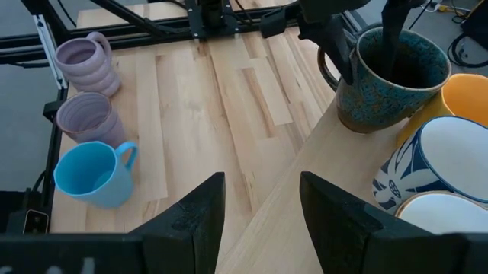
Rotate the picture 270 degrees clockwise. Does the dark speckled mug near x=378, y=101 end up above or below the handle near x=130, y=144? Above.
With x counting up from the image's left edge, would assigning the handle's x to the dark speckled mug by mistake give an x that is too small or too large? Too small.
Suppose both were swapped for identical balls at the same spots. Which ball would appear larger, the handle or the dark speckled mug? The dark speckled mug.
